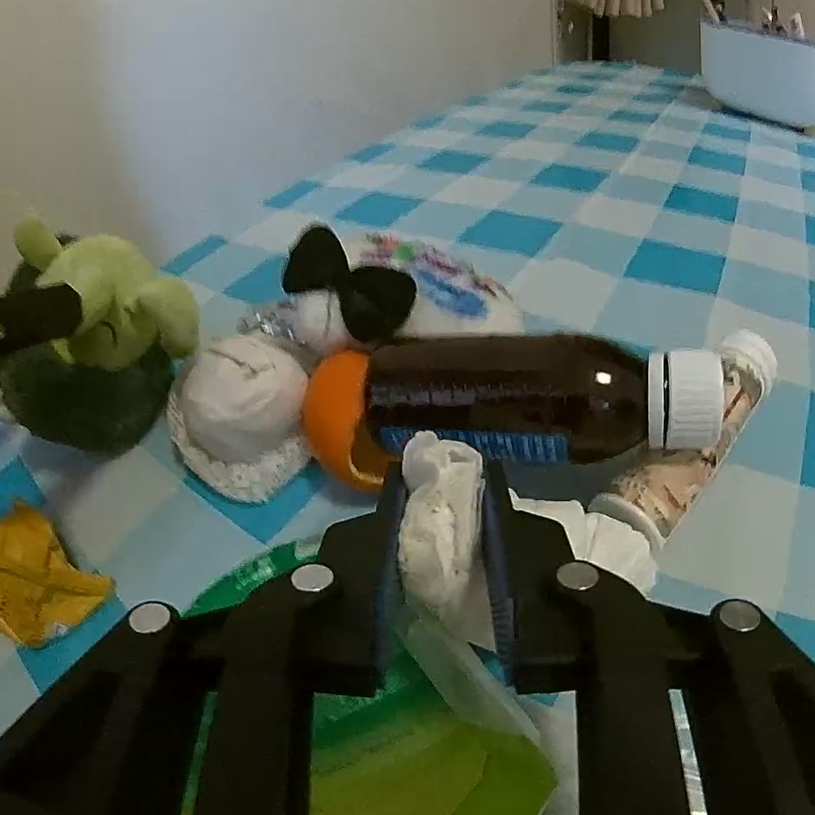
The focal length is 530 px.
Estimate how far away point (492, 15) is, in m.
1.064
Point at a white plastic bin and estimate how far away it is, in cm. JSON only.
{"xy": [786, 79], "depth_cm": 47.1}
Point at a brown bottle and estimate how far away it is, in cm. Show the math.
Location: (537, 400)
Opposite edges: (543, 335), (543, 462)
Size in pixels = 462 - 335 = 127 px
Actual size ≈ 3.9 cm
Depth = focal length * actual size / size in pixels = 530 * 3.9 / 127 = 16.3 cm
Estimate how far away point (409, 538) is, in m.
0.101
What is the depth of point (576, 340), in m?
0.163
